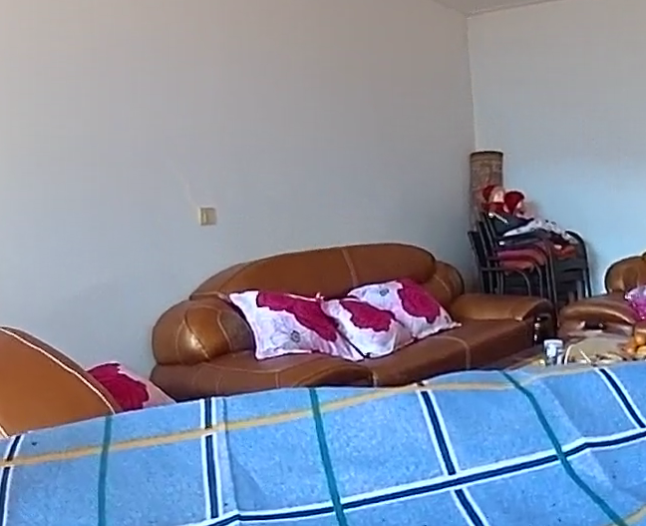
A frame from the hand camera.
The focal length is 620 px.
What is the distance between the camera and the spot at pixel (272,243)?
It's 10.8 feet away.

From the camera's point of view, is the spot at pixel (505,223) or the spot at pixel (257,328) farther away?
That's the spot at pixel (505,223).

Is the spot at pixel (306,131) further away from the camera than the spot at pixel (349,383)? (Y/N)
Y

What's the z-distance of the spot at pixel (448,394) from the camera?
It's 1.4 feet away.

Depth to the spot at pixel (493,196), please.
Roughly 13.9 feet from the viewpoint.

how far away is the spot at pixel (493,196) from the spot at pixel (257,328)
It comes to 7.8 feet.

